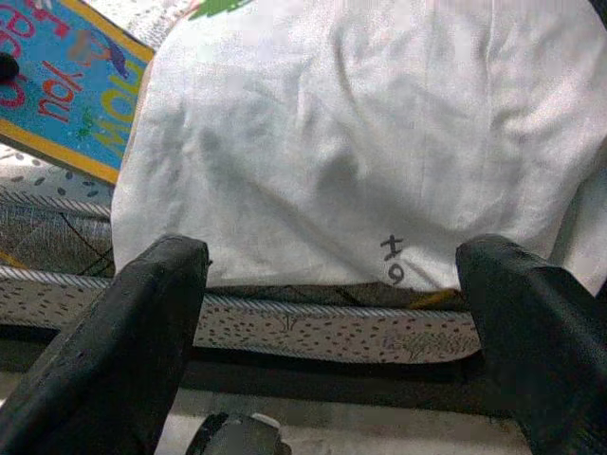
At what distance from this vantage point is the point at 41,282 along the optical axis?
0.330 meters

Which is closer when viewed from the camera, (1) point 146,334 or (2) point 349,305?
(1) point 146,334

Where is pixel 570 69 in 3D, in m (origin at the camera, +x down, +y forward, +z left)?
(-0.085, 0.214, -0.147)

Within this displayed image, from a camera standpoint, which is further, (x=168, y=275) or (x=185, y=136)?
(x=185, y=136)

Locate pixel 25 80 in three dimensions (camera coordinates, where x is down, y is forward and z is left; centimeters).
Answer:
(-10.3, 27.7, 19.9)

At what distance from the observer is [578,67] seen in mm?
215

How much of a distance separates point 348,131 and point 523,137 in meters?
0.094

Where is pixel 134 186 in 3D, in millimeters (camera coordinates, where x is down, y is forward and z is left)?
(-25, 262, 115)

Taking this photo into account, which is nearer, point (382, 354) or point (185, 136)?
point (185, 136)

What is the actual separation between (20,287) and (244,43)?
29.2 centimetres

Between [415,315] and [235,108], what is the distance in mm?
227

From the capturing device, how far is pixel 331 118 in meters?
0.219

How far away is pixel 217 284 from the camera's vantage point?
0.943 feet

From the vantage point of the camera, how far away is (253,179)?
24.4cm

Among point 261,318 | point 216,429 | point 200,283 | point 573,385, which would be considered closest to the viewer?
point 573,385

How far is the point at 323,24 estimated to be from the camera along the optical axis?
0.729 ft

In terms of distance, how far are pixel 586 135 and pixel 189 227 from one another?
243 millimetres

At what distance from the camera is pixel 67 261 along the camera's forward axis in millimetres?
308

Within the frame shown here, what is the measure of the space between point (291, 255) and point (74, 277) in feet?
0.612

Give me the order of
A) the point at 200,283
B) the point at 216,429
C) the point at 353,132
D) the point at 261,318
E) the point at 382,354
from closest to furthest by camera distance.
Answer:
the point at 200,283 → the point at 353,132 → the point at 216,429 → the point at 261,318 → the point at 382,354

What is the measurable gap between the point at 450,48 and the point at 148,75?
0.601 feet

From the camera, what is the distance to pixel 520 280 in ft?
0.246

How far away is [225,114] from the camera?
23.0 cm
